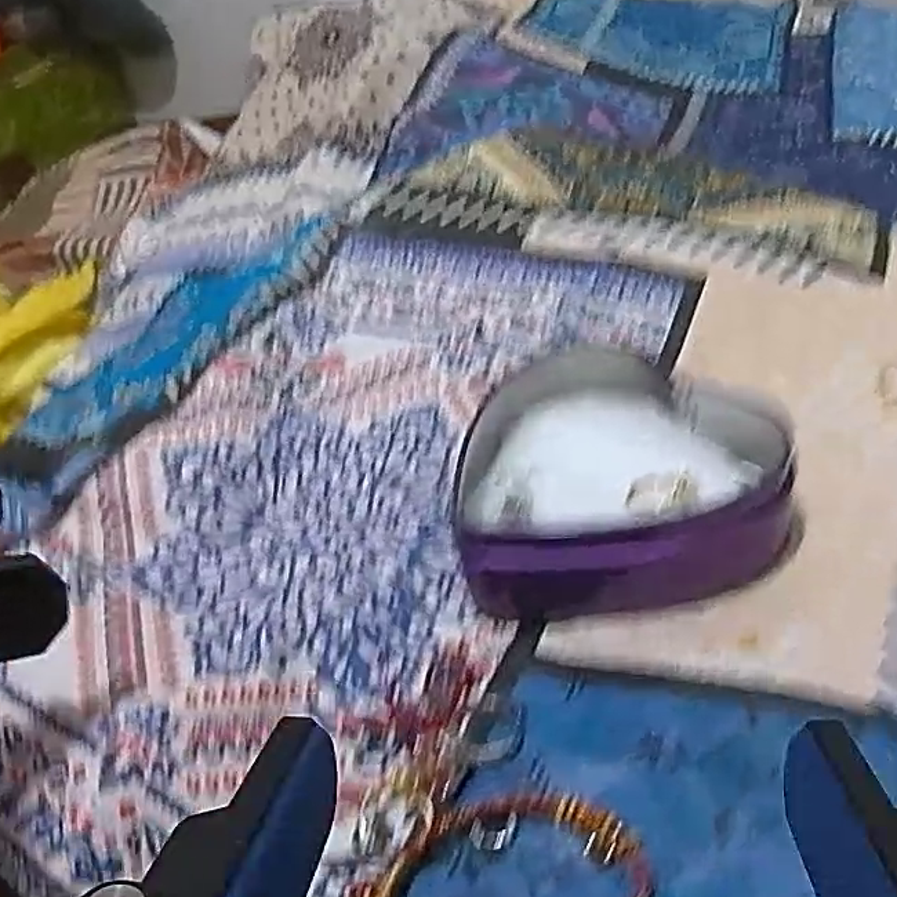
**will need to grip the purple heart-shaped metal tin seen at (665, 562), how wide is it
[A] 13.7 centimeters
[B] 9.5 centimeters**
B

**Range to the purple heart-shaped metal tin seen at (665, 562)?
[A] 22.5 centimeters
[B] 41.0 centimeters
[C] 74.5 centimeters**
A

